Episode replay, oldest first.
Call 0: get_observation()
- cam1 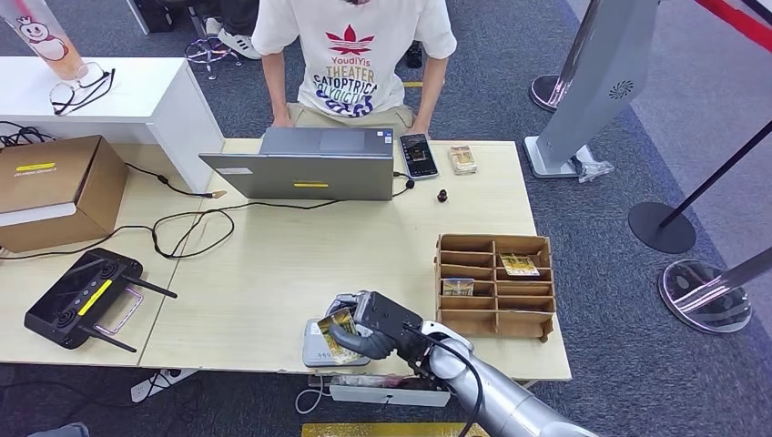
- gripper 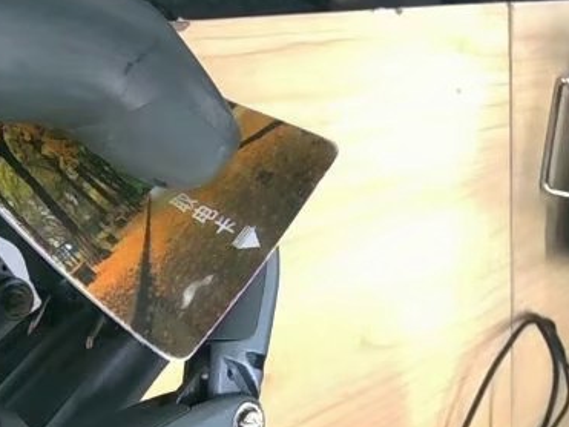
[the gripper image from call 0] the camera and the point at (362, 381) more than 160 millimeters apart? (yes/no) yes
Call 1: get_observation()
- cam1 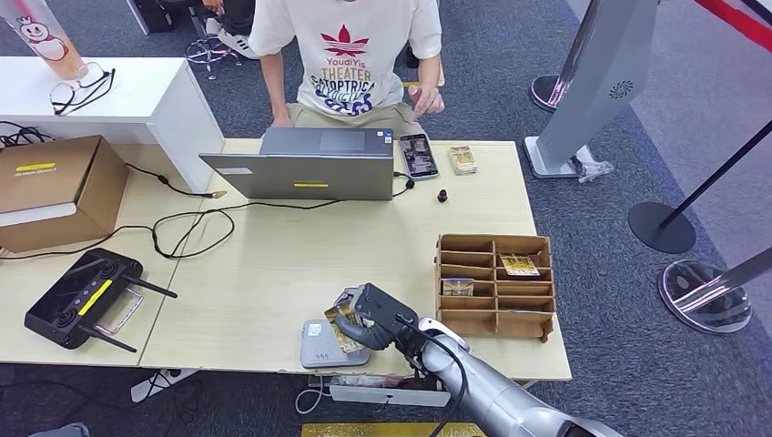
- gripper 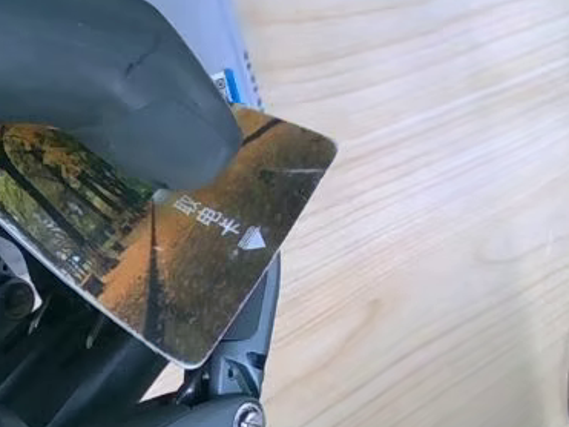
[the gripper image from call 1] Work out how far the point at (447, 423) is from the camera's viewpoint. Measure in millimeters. approx. 341 millimeters
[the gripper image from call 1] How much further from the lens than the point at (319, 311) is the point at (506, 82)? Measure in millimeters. approx. 69 millimeters
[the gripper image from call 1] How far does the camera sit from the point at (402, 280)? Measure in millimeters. approx. 312 millimeters
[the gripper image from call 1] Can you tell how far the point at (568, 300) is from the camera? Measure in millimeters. approx. 404 millimeters
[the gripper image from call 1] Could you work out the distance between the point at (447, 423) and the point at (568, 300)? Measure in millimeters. approx. 118 millimeters
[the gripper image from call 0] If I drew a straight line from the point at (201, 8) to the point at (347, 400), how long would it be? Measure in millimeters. approx. 967 millimeters
